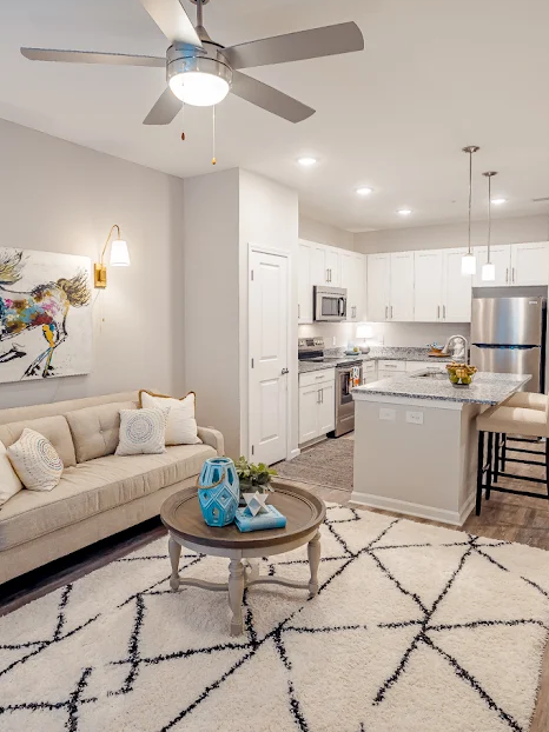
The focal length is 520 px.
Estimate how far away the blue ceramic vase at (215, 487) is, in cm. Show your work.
Edges: (216, 457), (220, 527)
Physical span ≈ 31.7 cm
Apparent span = sqrt((220 - 216)^2 + (527 - 457)^2) = 70 px
Distance from the camera = focal length * physical span / apparent span = 520 * 31.7 / 70 = 235.5 cm
